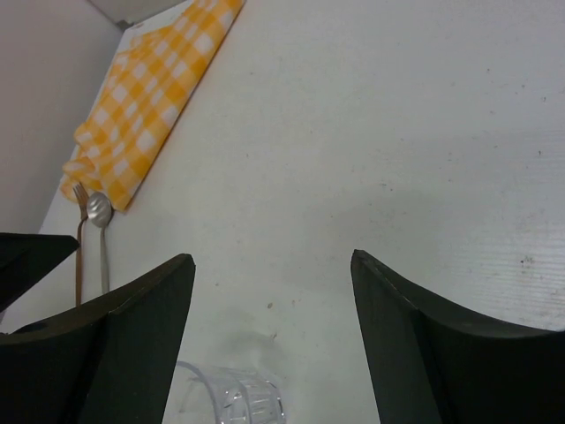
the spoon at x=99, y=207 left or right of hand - left
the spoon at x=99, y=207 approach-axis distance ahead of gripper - 25 centimeters
